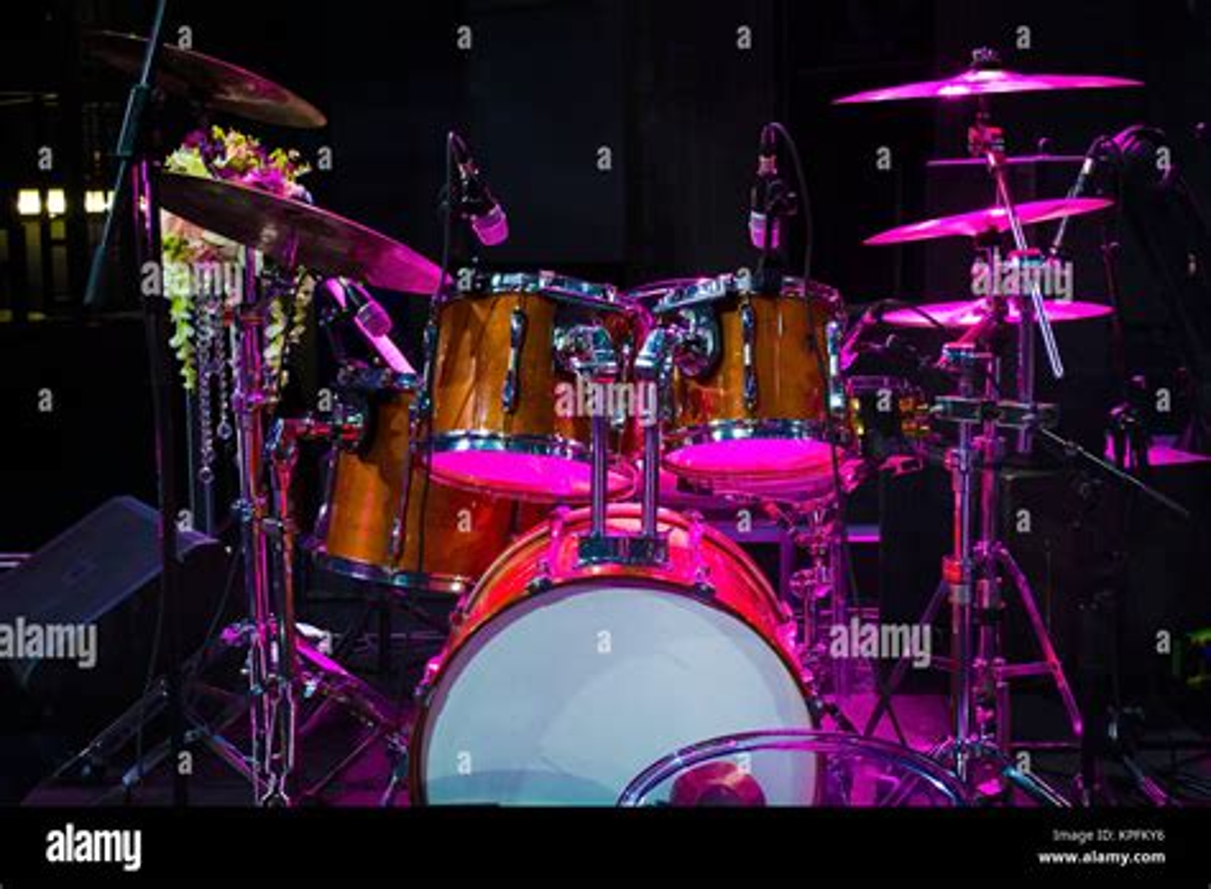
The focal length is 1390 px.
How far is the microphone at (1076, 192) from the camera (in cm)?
306.6
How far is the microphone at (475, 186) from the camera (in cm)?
306.1
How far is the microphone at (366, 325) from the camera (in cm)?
337.9
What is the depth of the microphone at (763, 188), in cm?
301.4
